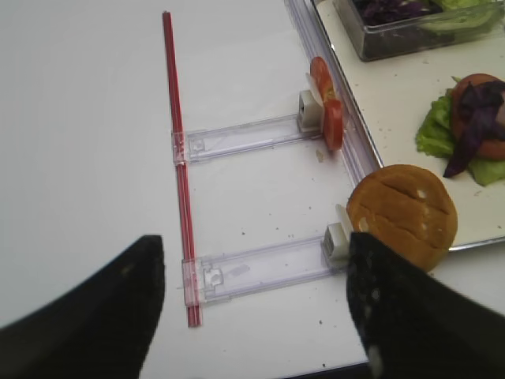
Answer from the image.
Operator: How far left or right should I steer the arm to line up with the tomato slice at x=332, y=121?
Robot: right 2.8 in
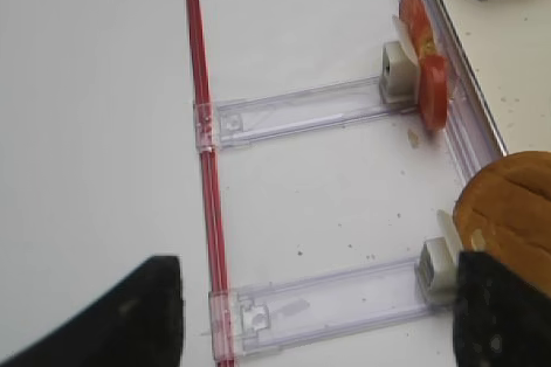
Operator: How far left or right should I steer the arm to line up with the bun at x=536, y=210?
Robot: right 4.4 in
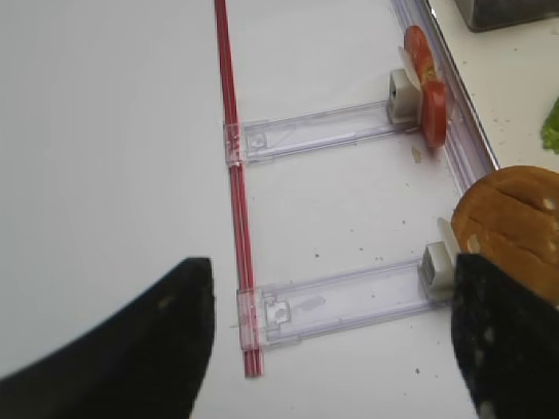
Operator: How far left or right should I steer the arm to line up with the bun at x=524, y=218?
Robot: right 4.4 in
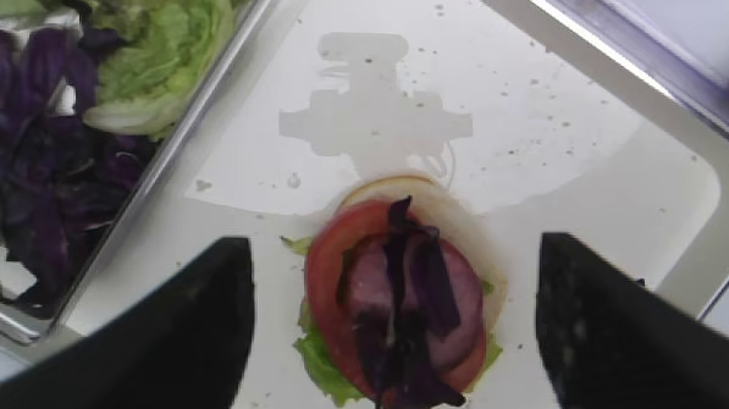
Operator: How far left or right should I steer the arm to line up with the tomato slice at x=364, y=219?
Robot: left 0.4 in
